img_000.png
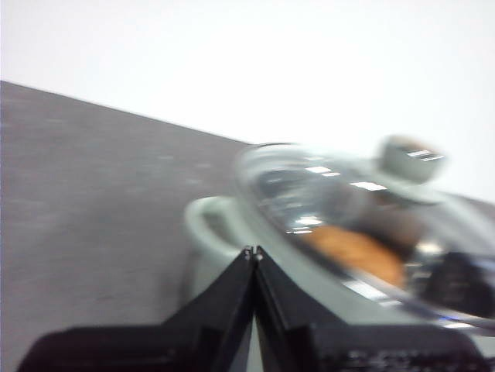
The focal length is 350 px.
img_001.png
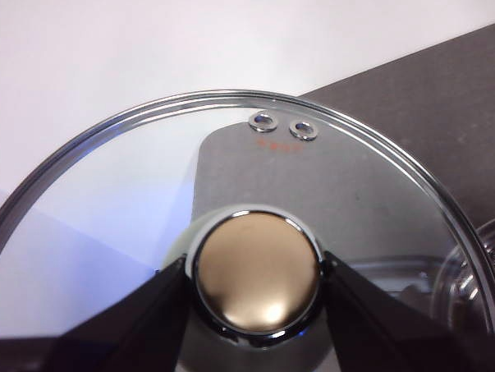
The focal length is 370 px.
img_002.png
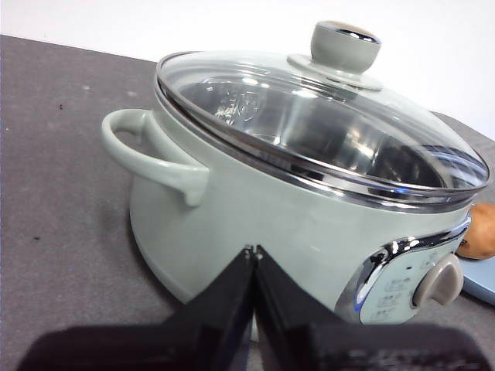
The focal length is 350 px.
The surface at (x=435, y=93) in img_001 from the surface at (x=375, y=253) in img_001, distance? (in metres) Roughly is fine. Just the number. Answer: 0.58
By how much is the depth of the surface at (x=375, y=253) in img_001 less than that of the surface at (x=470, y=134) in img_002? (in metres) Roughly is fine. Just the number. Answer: 0.80
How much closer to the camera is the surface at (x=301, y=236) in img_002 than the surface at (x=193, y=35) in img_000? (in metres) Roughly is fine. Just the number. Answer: 0.51
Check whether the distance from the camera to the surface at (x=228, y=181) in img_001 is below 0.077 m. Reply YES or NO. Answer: NO.
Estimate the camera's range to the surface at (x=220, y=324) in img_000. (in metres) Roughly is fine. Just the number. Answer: 0.08
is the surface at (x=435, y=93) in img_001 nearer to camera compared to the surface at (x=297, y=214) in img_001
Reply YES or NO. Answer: NO.
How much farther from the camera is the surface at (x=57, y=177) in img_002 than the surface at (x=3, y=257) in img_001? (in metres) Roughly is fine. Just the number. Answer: 0.15
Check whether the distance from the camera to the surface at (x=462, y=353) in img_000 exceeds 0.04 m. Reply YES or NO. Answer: YES.
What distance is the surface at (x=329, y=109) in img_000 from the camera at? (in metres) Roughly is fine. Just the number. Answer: 0.80
